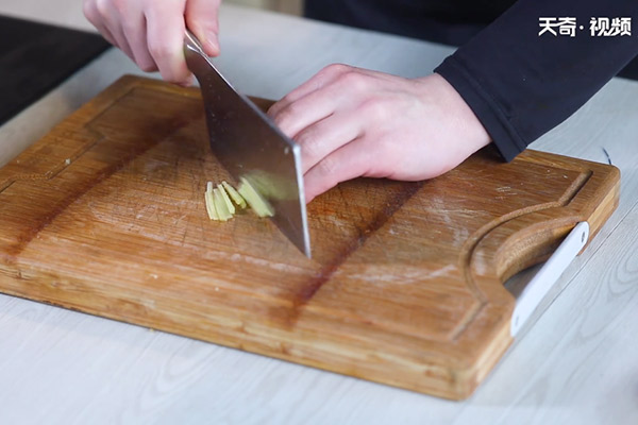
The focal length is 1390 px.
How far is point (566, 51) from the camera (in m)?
1.03
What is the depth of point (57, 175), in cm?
105.0
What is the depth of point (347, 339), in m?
0.88
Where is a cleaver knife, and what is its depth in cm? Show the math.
Position in the image: (252, 146)
Endpoints: (186, 31), (309, 256)
Apparent size = sqrt((309 - 186)**2 + (256 - 31)**2) = 256 px
Actual size ~ 18.0 cm
Distance from the camera = focal length * actual size / apparent size = 1390 * 18.0 / 256 = 97.7 cm
